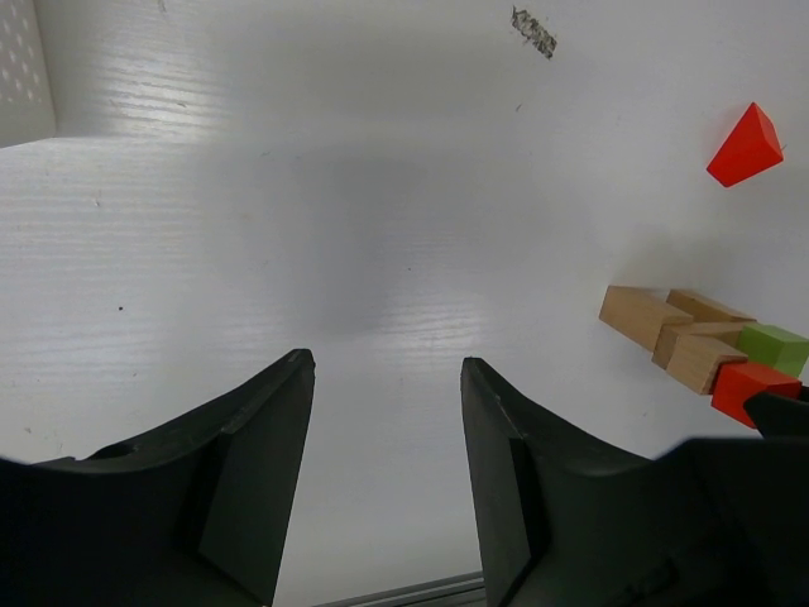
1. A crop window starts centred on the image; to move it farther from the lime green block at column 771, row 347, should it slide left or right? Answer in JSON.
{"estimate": "left"}
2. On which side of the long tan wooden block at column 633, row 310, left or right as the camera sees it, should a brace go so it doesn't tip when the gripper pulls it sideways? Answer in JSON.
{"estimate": "left"}
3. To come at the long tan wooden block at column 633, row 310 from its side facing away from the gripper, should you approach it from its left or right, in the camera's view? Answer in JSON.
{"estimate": "right"}
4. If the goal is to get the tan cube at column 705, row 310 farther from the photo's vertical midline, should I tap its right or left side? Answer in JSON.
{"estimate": "left"}
